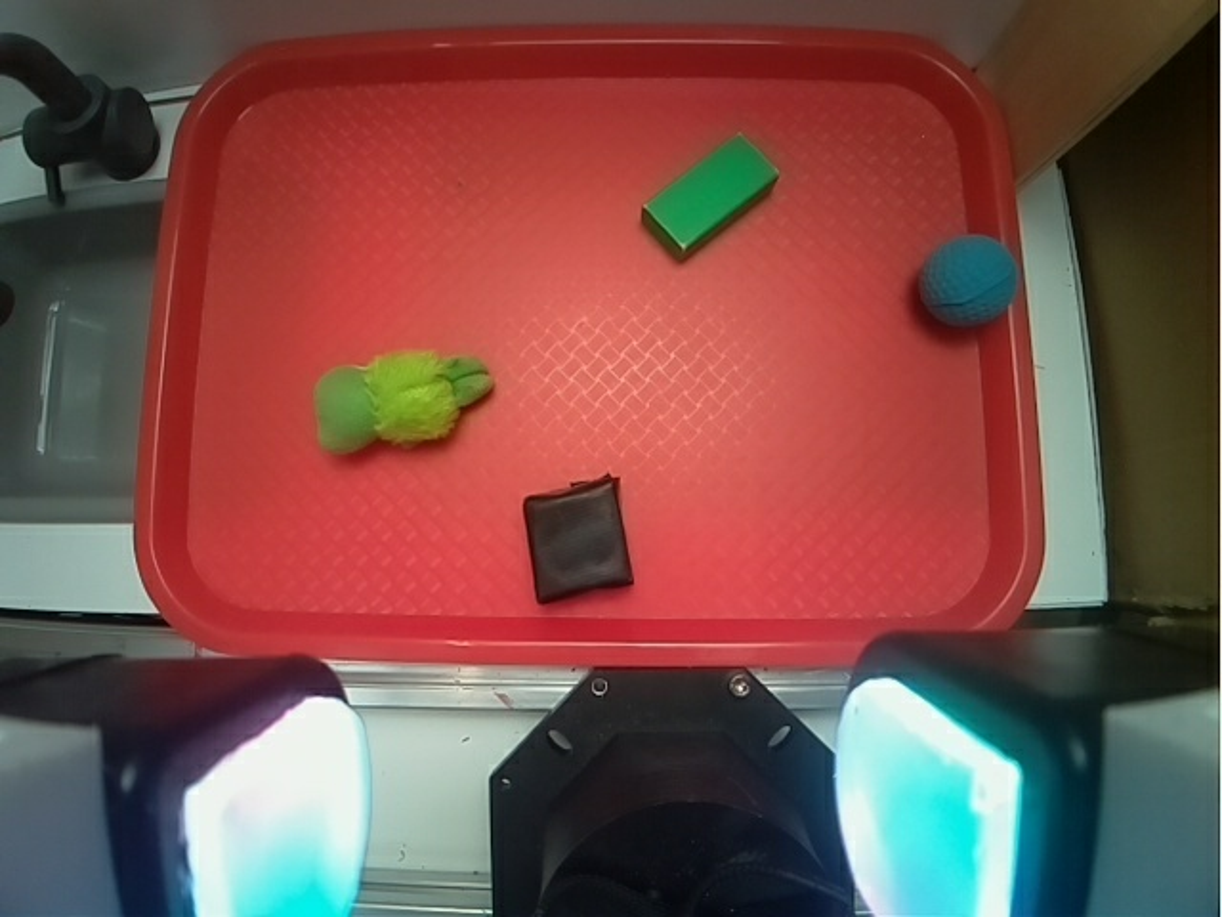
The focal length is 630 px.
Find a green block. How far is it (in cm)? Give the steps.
Position in the image: (709, 197)
Endpoints: (656, 237), (765, 153)
Apparent size = sqrt((765 - 656)^2 + (237 - 153)^2) = 138 px
Physical size ≈ 6.9 cm
Depth = focal length * physical size / apparent size = 630 * 6.9 / 138 = 31.5 cm
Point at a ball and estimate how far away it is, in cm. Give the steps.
Position in the image: (970, 279)
Endpoints: (919, 281), (1018, 281)
Apparent size = 1018 - 919 = 99 px
Physical size ≈ 4.3 cm
Depth = focal length * physical size / apparent size = 630 * 4.3 / 99 = 27.4 cm
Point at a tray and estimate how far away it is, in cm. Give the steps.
Position in the image: (802, 497)
Endpoints: (149, 346), (1028, 346)
Apparent size = 1028 - 149 = 879 px
Physical size ≈ 42.0 cm
Depth = focal length * physical size / apparent size = 630 * 42.0 / 879 = 30.1 cm
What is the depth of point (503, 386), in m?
0.305
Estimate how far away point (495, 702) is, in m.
0.293
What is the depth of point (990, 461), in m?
0.293
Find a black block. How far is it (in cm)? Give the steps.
Position in the image: (575, 535)
Endpoints: (570, 488), (585, 592)
Apparent size = sqrt((585 - 570)^2 + (592 - 488)^2) = 105 px
Physical size ≈ 4.6 cm
Depth = focal length * physical size / apparent size = 630 * 4.6 / 105 = 27.6 cm
